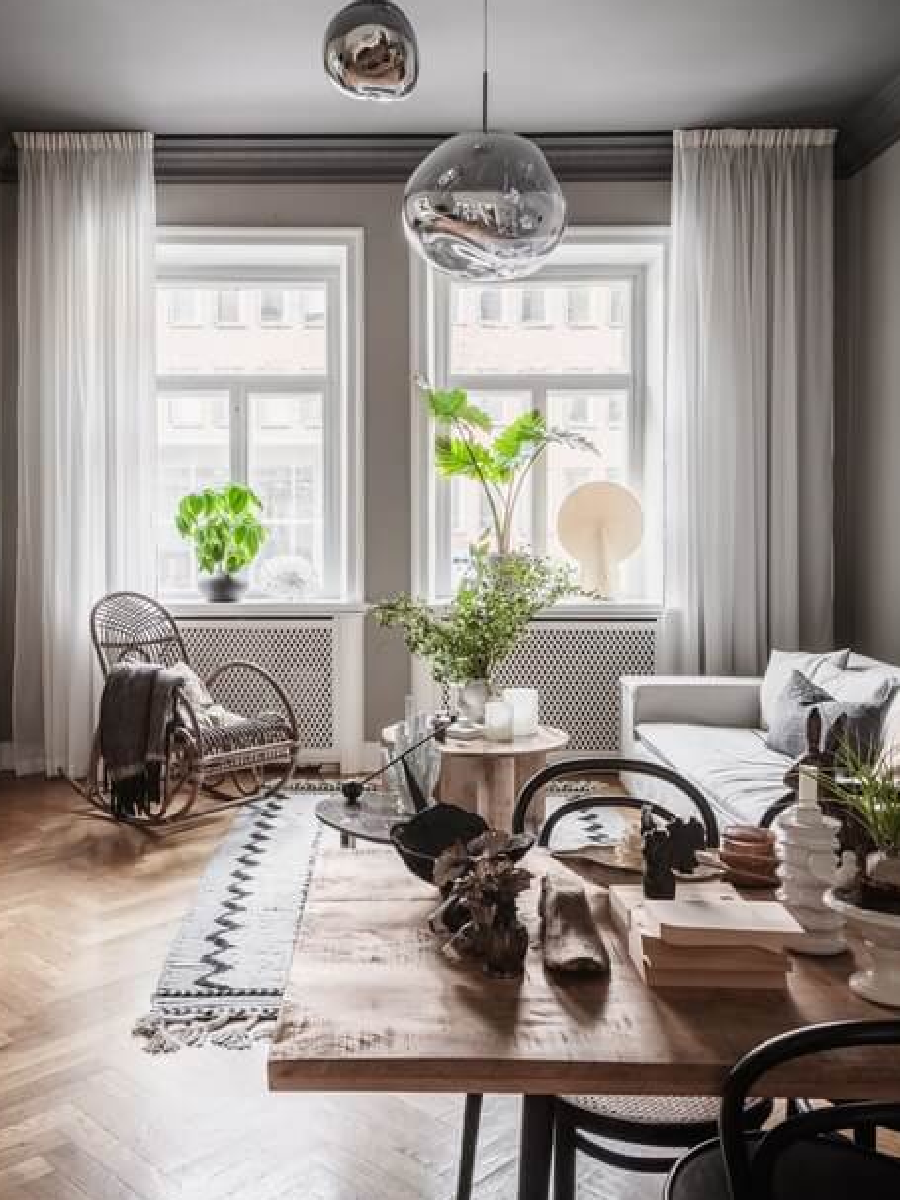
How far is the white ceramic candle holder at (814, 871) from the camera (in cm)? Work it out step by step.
Edges: (802, 764), (814, 955)
True span ≈ 26.9 cm
Apparent span = √((814 - 802)² + (955 - 764)²) = 191 px
Focal length ≈ 1100 px
Distance = focal length × true span / apparent span = 1100 × 26.9 / 191 = 154.9 cm
